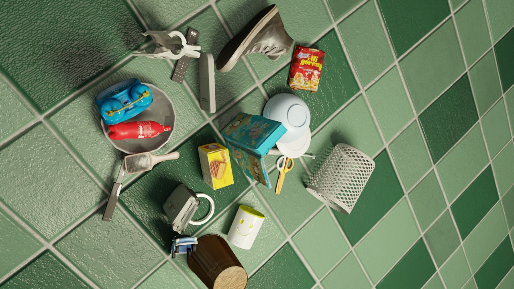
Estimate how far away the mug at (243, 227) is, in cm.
109.6
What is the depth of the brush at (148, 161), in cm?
91.5
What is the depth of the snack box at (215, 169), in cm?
100.6
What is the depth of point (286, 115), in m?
1.039
